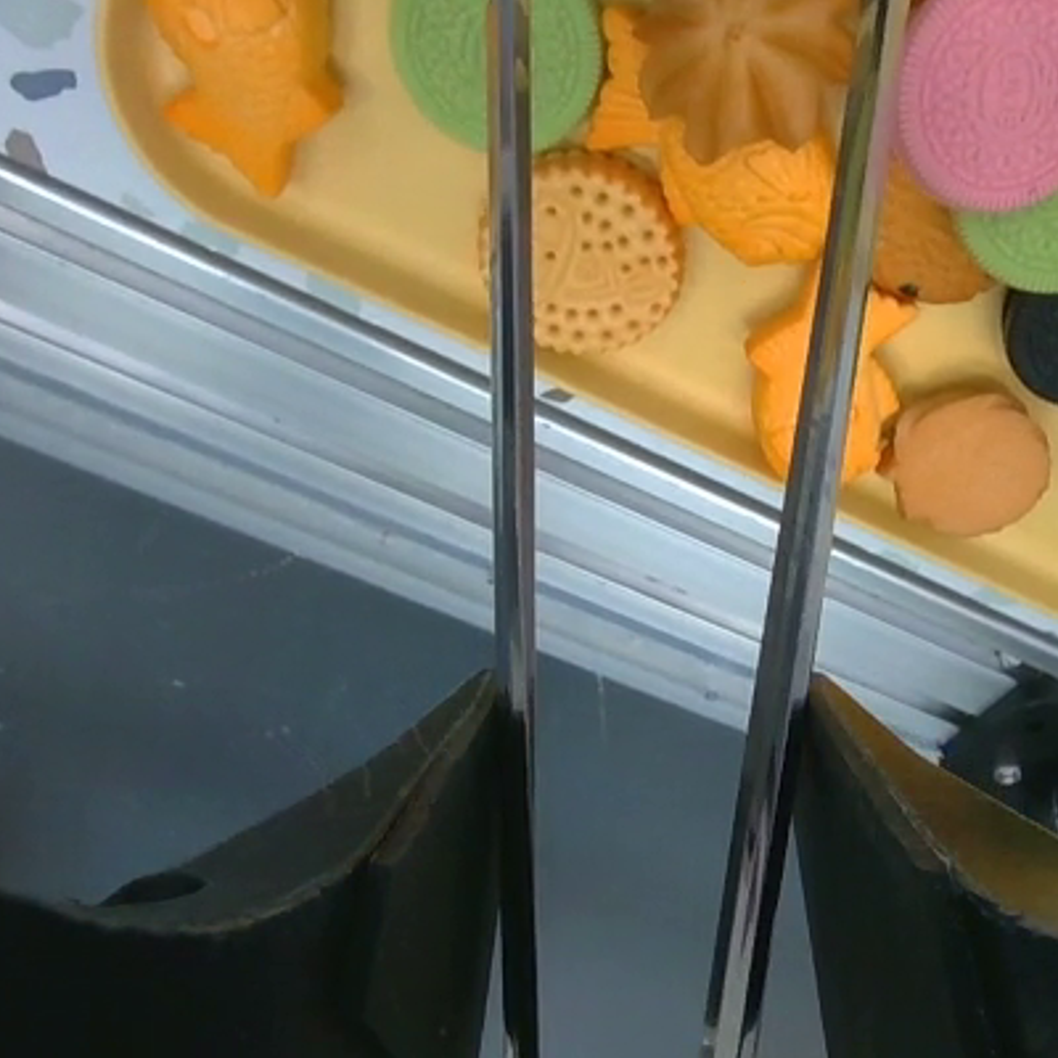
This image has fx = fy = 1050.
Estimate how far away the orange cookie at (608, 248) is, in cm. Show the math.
Actual size ≈ 4.6 cm
Edges: (608, 154), (608, 350)
Apparent size = 350 - 154 = 196 px
Distance = focal length * actual size / apparent size = 1050 * 4.6 / 196 = 24.6 cm
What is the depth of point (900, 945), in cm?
8.2
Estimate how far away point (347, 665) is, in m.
0.36
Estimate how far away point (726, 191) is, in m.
0.22
